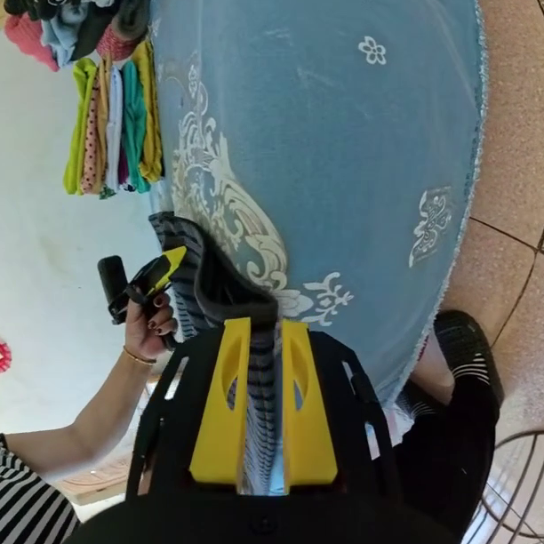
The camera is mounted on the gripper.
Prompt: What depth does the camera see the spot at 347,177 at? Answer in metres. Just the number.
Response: 0.149

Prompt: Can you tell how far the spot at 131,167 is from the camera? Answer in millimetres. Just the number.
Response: 432

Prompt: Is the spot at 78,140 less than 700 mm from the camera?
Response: Yes

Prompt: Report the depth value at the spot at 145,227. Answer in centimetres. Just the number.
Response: 84.9

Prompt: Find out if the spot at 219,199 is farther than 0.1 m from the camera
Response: Yes

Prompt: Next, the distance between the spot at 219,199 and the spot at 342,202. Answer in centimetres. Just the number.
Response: 10.7

